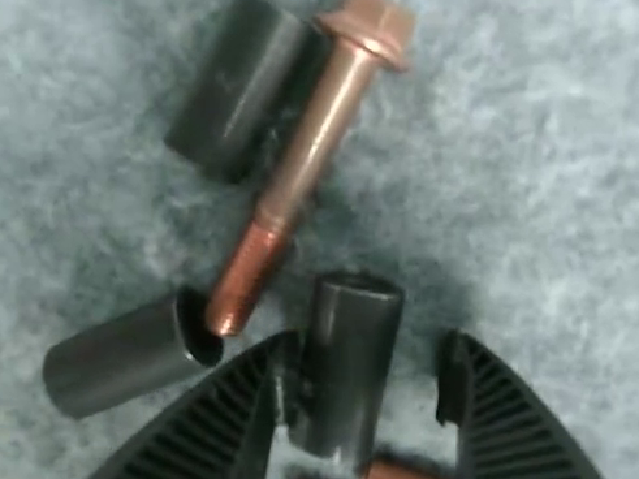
- What's the front-to-back distance from the sleeve at (349,370) to the spot at pixel (169,210), relative to the camera? A rough figure will do. Tell me briefly.
- 1 inch, approximately.
- Of the spot at pixel (255,212) and the spot at pixel (461,387), which has the smaller depth? Answer in a sentence.
- The spot at pixel (461,387) is closest.
- The grey carpet at (592,125) — depth? A rough figure will do. Tell me briefly.
- Looks like 5 inches.
- Work out whether the spot at pixel (90,112) or the copper bolt at (319,136) is the more distant one. Tell me briefly.
- The spot at pixel (90,112).
- How far is the spot at pixel (104,90) from me, looking through this camera? A rough figure will do. Answer in a sentence.
- I'd estimate 6 inches.
- Compute the depth of the spot at pixel (104,391) in camera coordinates. A rough figure will do. Tell me briefly.
- Estimated at 6 inches.
- How far is the spot at pixel (548,180) from me, looking through this camera? A rough figure will do. Tell me briefly.
- Roughly 5 inches from the viewpoint.
- Kindly provide the distance between the copper bolt at (319,136) and the sleeve at (349,370). A rough figure will do. Answer in a sentence.
- My estimate is 2 inches.
